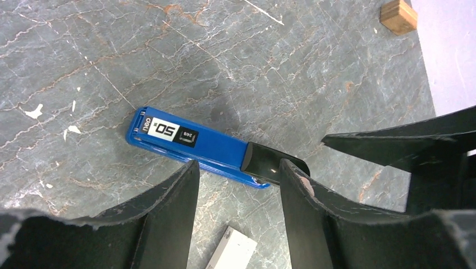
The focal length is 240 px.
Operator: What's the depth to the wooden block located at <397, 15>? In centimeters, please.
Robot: 37.8 centimetres
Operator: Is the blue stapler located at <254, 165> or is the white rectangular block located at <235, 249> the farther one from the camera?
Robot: the white rectangular block
